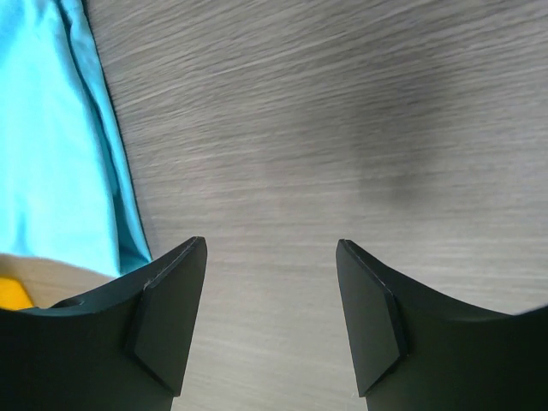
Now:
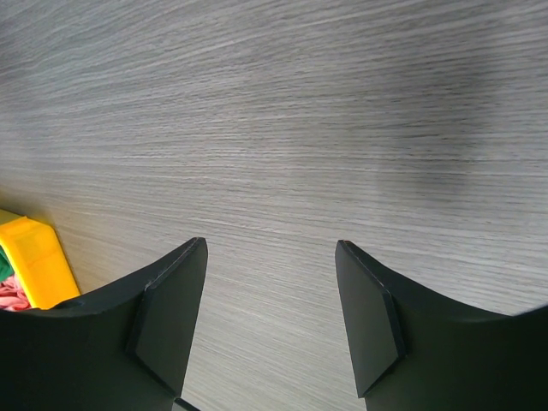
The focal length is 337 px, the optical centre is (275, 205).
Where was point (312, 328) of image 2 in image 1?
[277, 348]
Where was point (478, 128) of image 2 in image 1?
[380, 151]
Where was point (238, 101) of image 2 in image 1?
[174, 144]
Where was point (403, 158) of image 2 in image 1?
[325, 183]
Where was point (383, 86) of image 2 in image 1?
[295, 121]
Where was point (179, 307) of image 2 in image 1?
on the gripper
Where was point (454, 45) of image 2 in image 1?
[346, 83]
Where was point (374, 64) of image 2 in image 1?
[285, 103]
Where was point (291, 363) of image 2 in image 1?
[264, 384]
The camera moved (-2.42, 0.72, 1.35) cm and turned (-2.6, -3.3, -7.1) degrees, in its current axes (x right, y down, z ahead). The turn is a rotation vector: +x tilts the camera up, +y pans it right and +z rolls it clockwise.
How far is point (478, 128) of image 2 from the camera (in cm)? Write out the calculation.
Same point in image 1: (380, 151)
Lens distortion: small
Corrected for the turn = (380, 151) rotated by (2.6, 3.3, 7.1) degrees = (410, 149)
Shift in x = 410 − 478 = -68 px
Pixels from centre = 410 − 275 = 135 px
Depth = (focal length × move right − pixels from centre × move ahead) ÷ shift = (337 × (-2.42) − 135 × 1.35) ÷ (-68) = (-815.54 − 182.25) ÷ (-68) = -997.79 ÷ (-68) = 14.7 cm
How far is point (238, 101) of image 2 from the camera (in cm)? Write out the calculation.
Same point in image 1: (174, 144)
Lens distortion: small
Corrected for the turn = (174, 144) rotated by (2.6, 3.3, 7.1) degrees = (203, 118)
Shift in x = 203 − 238 = -35 px
Pixels from centre = 203 − 275 = -72 px
Depth = (focal length × move right − pixels from centre × move ahead) ÷ shift = (337 × (-2.42) − (-72) × 1.35) ÷ (-35) = (-815.54 − (-97.2)) ÷ (-35) = -718.34 ÷ (-35) = 20.5 cm
